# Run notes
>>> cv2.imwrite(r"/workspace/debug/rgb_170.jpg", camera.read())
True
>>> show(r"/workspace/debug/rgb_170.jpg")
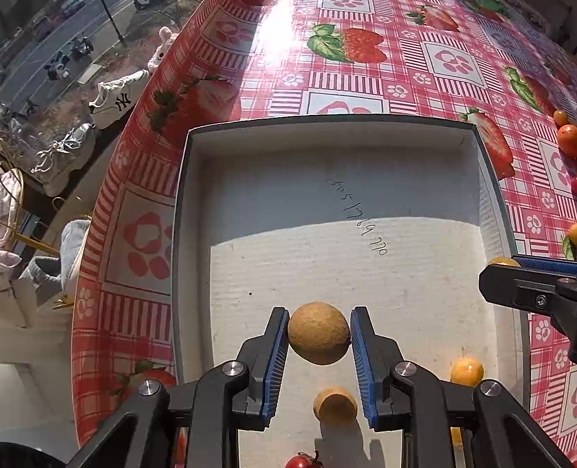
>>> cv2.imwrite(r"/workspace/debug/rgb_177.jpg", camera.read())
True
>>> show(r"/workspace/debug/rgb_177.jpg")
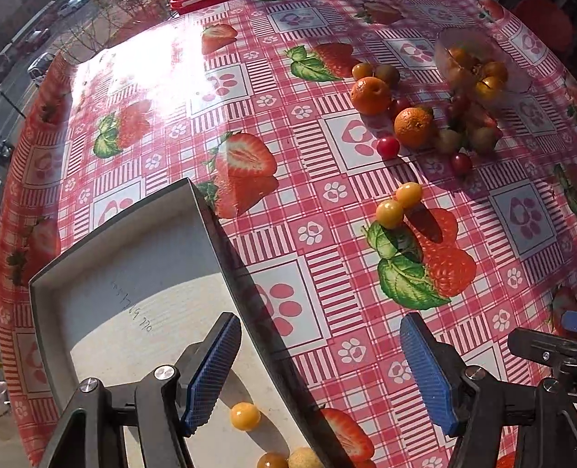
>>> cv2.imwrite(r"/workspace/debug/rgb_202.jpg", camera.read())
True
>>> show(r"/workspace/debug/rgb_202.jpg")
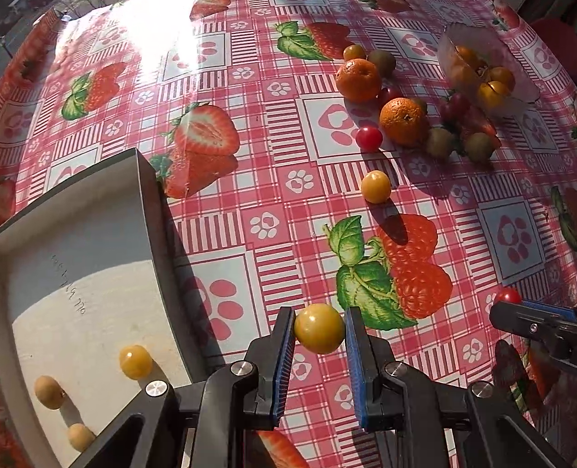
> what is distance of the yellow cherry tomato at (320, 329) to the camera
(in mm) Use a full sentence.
From where the picture was taken, the yellow cherry tomato at (320, 329) is about 107 millimetres away.
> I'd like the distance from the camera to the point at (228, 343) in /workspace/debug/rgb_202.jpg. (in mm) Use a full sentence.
The distance from the camera to the point at (228, 343) in /workspace/debug/rgb_202.jpg is 166 millimetres.
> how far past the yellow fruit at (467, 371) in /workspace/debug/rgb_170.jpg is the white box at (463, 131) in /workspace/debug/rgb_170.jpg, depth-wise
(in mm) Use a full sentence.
The white box at (463, 131) in /workspace/debug/rgb_170.jpg sits deeper in the scene than the yellow fruit at (467, 371) in /workspace/debug/rgb_170.jpg, by 40 millimetres.
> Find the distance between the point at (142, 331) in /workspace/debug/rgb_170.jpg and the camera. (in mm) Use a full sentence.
Measured from the camera, the point at (142, 331) in /workspace/debug/rgb_170.jpg is 161 millimetres away.
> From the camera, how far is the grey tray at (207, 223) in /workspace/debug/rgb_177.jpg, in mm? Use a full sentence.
From where the picture was taken, the grey tray at (207, 223) in /workspace/debug/rgb_177.jpg is about 205 millimetres away.
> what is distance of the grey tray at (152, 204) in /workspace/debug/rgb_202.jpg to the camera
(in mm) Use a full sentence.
By my estimate, the grey tray at (152, 204) in /workspace/debug/rgb_202.jpg is 173 millimetres from the camera.
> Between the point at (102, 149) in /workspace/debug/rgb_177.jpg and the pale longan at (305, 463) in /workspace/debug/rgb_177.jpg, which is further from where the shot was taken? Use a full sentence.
From the camera's viewpoint, the farther of the pale longan at (305, 463) in /workspace/debug/rgb_177.jpg and the point at (102, 149) in /workspace/debug/rgb_177.jpg is the point at (102, 149) in /workspace/debug/rgb_177.jpg.
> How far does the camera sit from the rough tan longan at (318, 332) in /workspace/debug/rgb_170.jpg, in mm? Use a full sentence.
Seen from the camera, the rough tan longan at (318, 332) in /workspace/debug/rgb_170.jpg lies at a depth of 102 millimetres.
